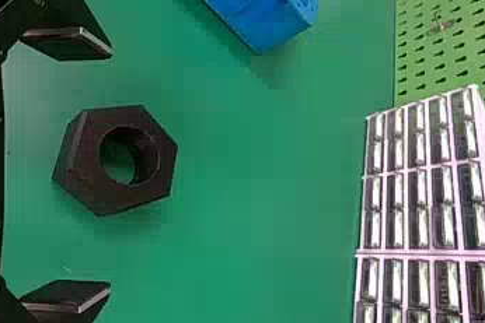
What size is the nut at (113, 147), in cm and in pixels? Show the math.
Actual size ≈ 8.4 cm
Endpoints: (110, 107), (119, 212)
Size in pixels = √((119 - 110)² + (212 - 107)²) = 105 px
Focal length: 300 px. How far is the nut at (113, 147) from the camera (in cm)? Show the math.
Distance = focal length × actual size / size in pixels = 300 × 8.4 / 105 = 24.0 cm
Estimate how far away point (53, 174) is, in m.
0.25
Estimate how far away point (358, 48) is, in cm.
76.1
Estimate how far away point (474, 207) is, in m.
0.48
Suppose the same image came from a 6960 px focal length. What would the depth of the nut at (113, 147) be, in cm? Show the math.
Distance = focal length × actual size / size in pixels = 6960 × 8.4 / 105 = 556.8 cm
